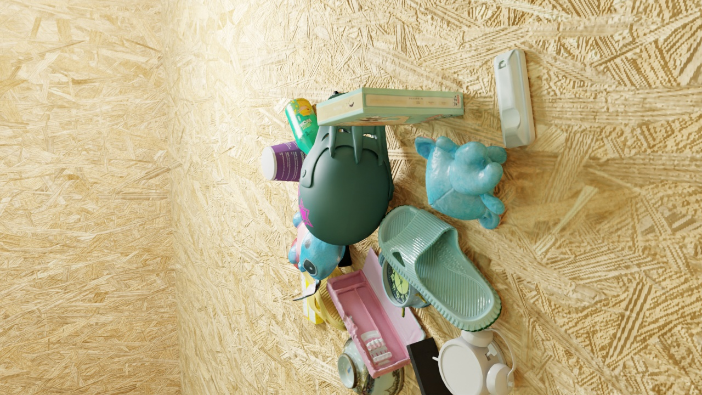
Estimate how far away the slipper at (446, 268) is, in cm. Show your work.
Edges: (388, 213), (497, 318)
True span across the line of sight ~ 24.9 cm
Span in the image = sqrt((497 - 388)**2 + (318 - 213)**2) = 151 px
Focal length ~ 500 px
Depth = focal length * true span / span in the image = 500 * 24.9 / 151 = 82.5 cm
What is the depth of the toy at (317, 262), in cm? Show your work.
Edges: (299, 212), (299, 299)
True span across the line of sight ~ 19.8 cm
Span in the image = 299 - 212 = 87 px
Depth = focal length * true span / span in the image = 500 * 19.8 / 87 = 113.8 cm
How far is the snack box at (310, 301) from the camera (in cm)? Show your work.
Edges: (303, 272), (315, 324)
True span across the line of sight ~ 14.0 cm
Span in the image = sqrt((315 - 303)**2 + (324 - 272)**2) = 53 px
Depth = focal length * true span / span in the image = 500 * 14.0 / 53 = 132.1 cm
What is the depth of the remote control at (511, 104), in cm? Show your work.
Edges: (508, 51), (519, 146)
True span across the line of sight ~ 13.4 cm
Span in the image = sqrt((519 - 508)**2 + (146 - 51)**2) = 96 px
Depth = focal length * true span / span in the image = 500 * 13.4 / 96 = 69.8 cm
